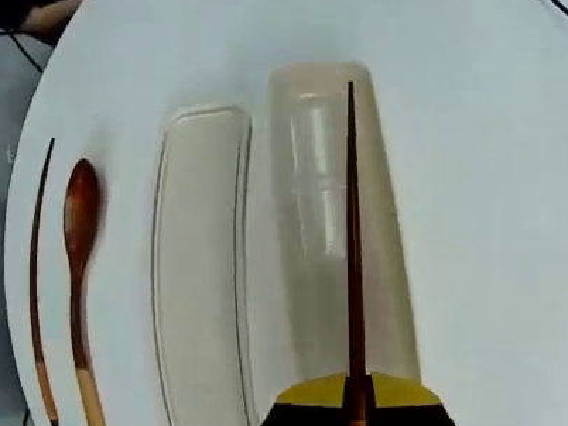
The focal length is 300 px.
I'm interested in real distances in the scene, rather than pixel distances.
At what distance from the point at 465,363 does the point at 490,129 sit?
0.455 ft

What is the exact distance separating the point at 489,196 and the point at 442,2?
173 millimetres

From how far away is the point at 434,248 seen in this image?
0.443 feet

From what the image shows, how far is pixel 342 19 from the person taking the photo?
178mm

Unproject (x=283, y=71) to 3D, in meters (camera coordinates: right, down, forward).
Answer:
(-0.004, -0.088, 0.171)

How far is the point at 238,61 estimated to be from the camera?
0.586ft

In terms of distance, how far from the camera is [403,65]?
0.531 ft

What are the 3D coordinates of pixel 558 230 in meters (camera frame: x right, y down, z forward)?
(0.163, 0.006, 0.124)

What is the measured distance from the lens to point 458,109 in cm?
15.0

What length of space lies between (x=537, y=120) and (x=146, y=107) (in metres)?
0.265

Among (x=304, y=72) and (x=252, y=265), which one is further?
(x=304, y=72)

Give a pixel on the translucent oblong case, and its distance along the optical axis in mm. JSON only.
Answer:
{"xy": [308, 195], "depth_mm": 146}

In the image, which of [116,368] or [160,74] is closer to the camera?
[116,368]

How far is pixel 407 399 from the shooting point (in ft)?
0.245

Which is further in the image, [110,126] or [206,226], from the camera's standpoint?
[110,126]

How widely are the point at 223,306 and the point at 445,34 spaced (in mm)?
228

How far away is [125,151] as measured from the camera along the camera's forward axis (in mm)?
176

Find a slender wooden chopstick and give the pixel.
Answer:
(352, 265)

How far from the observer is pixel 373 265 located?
0.131m
